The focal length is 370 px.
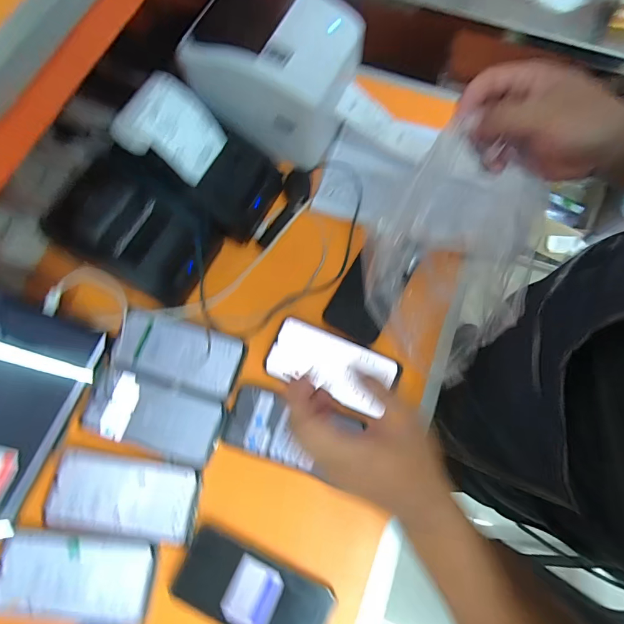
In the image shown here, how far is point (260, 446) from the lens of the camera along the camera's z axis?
17.57 inches

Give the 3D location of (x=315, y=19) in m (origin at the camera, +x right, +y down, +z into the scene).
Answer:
(0.005, -0.391, 0.493)

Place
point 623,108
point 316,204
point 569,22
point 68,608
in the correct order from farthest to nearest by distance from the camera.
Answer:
1. point 569,22
2. point 316,204
3. point 68,608
4. point 623,108

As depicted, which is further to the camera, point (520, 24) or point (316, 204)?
point (520, 24)

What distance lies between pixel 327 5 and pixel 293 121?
0.15 metres

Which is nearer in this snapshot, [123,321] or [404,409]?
[404,409]

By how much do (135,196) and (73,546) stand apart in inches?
16.27

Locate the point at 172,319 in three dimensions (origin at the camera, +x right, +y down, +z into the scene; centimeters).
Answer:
(-18.8, 1.0, 49.6)

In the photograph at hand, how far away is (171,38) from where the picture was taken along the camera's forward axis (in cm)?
69.2

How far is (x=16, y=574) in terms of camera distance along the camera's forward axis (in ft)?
1.30

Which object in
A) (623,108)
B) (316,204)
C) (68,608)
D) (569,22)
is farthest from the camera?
(569,22)

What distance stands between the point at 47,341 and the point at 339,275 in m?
0.38

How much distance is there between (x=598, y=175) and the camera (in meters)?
0.31

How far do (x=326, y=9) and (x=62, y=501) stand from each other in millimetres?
699

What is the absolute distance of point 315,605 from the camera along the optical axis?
1.323 feet

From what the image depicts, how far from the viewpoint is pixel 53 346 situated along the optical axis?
17.85 inches

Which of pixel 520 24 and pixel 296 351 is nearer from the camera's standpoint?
pixel 296 351

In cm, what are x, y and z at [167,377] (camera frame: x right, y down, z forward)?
(-18.5, 8.4, 47.2)

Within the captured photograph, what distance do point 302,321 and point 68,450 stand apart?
32.3 centimetres

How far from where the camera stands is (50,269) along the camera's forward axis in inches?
20.09

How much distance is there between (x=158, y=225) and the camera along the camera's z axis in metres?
0.47

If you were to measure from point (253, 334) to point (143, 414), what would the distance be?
16.8 centimetres

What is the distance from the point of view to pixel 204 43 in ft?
1.56
